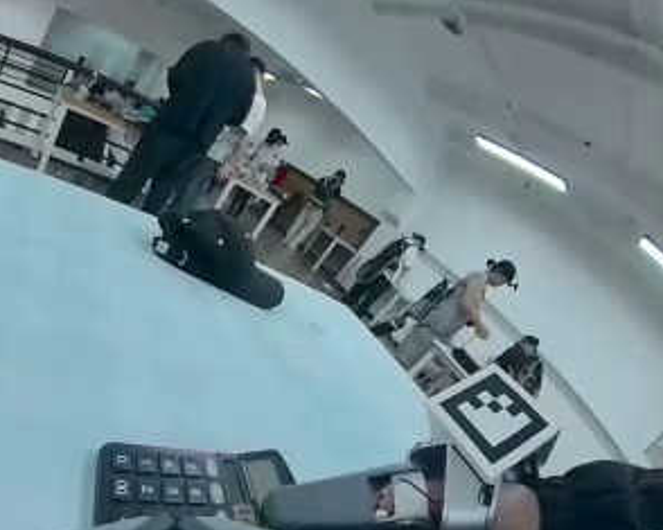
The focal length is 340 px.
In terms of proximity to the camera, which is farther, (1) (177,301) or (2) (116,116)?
(2) (116,116)

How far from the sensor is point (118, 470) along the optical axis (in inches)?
6.15

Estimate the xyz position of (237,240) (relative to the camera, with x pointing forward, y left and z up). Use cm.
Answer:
(58.6, 15.6, 4.6)

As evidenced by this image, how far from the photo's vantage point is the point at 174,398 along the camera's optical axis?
0.277m

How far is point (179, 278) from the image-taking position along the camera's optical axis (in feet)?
1.678

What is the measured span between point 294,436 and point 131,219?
19.99 inches

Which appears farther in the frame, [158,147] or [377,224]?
[377,224]

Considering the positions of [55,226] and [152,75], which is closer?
[55,226]

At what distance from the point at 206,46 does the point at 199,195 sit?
1.109 meters

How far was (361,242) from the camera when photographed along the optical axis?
6.470 metres

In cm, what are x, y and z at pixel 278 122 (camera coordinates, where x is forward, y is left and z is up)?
(793.2, 102.4, 325.3)

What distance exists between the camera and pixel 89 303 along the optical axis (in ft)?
0.980

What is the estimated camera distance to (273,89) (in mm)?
8138

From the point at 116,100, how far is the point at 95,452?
2947mm

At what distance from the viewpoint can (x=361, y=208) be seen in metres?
6.579

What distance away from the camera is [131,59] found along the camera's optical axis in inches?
276.77

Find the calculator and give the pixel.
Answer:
(172,483)

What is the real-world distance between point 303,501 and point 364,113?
512.9 centimetres
